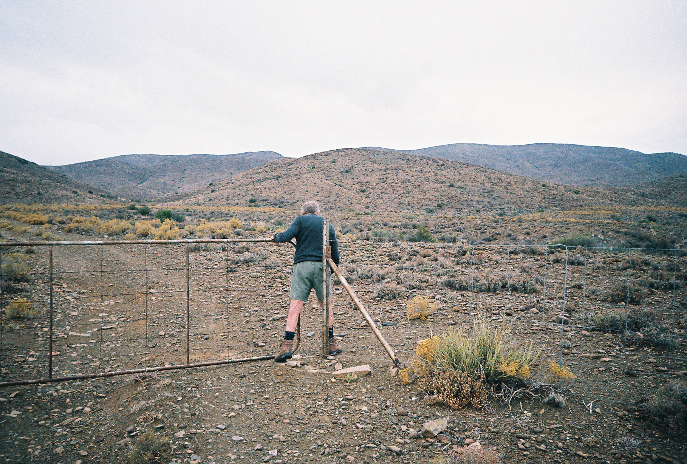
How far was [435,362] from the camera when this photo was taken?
4.84m

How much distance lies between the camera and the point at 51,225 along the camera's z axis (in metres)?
21.4

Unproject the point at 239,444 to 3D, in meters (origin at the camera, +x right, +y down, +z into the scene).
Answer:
(-1.06, 2.18, 3.59)

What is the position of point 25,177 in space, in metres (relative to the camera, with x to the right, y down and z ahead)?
(-45.50, -7.86, 50.25)

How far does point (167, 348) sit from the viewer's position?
5973 mm

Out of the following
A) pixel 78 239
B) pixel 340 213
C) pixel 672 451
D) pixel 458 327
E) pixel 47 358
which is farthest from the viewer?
pixel 340 213

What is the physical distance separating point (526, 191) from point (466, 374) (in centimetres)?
5636

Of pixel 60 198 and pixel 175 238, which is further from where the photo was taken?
pixel 60 198

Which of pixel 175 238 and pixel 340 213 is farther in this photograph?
pixel 340 213

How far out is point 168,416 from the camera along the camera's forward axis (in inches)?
156

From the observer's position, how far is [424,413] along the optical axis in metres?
4.10

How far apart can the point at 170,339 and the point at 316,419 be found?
3.64m

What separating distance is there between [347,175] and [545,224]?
40.9 m

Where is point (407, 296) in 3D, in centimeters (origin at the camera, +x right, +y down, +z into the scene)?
(161, 164, 888)

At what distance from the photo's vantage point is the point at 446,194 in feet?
171

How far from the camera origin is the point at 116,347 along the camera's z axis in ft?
19.6

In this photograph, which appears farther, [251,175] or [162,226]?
[251,175]

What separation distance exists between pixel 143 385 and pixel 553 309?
8.05m

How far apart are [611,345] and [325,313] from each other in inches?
195

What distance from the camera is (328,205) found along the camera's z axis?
50.9 meters

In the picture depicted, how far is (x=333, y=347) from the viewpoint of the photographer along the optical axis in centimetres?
564

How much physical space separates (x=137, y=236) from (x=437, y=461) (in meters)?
19.9

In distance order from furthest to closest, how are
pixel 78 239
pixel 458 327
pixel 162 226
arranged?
1. pixel 162 226
2. pixel 78 239
3. pixel 458 327
